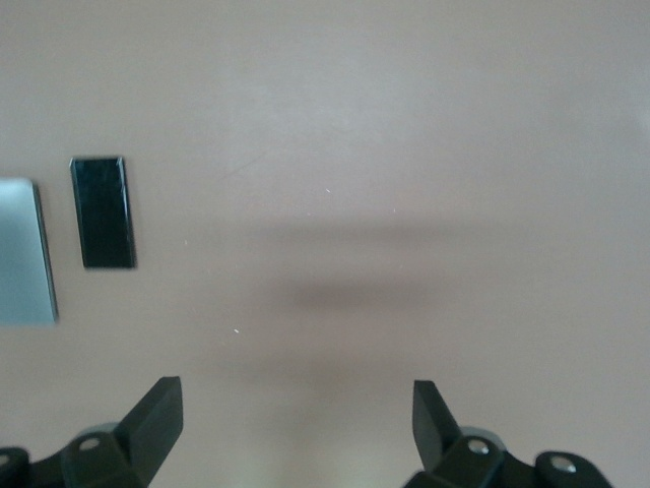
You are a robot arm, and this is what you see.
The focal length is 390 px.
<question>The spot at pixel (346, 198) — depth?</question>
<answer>About 54.0 centimeters.</answer>
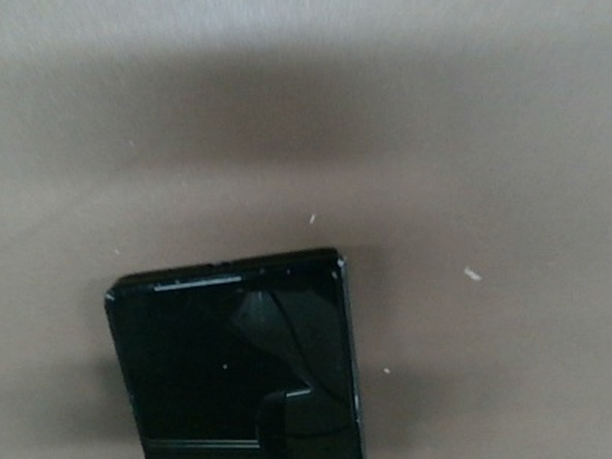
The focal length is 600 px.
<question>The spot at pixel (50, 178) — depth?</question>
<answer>About 17.4 centimeters.</answer>
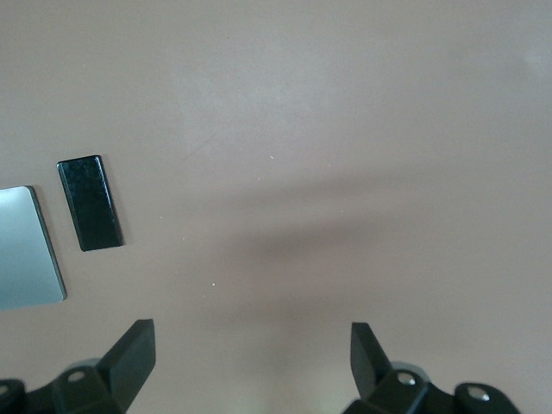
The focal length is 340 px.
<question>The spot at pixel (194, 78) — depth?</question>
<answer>About 52.2 centimeters.</answer>
